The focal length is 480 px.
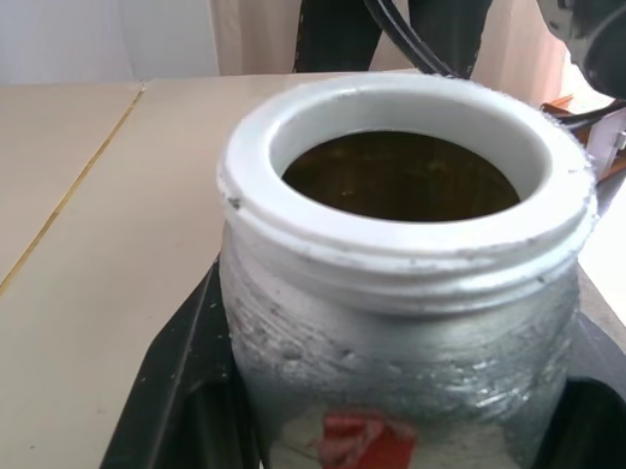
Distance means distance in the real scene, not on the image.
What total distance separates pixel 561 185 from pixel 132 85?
2.104 ft

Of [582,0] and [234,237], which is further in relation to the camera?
[582,0]

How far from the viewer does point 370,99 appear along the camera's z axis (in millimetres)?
65

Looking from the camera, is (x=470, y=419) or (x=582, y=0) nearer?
(x=470, y=419)

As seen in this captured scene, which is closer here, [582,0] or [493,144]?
[493,144]

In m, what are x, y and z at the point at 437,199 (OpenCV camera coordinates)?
(0.020, -0.006, 0.074)

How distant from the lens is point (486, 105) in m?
0.06

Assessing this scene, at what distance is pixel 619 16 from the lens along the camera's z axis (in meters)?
0.21

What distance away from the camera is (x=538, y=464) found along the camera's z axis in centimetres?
6.6

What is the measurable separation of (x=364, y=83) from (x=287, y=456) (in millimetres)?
52

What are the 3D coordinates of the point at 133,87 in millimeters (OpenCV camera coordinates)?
(-231, -191, 605)

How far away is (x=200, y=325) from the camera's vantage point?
0.07m

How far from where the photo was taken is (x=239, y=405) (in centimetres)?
6.5

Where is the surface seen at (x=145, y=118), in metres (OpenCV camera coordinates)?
(-0.186, -0.130, 0.524)

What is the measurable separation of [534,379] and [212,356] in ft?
0.14

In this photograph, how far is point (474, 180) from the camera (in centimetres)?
6.8

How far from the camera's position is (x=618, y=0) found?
0.21 m

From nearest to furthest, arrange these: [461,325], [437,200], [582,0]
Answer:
[461,325] → [437,200] → [582,0]

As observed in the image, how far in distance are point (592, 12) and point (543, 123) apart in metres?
0.21

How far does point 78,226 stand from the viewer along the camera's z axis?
0.36 m

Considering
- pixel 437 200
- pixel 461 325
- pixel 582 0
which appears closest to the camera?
pixel 461 325

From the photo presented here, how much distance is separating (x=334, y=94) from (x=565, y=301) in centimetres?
3.9
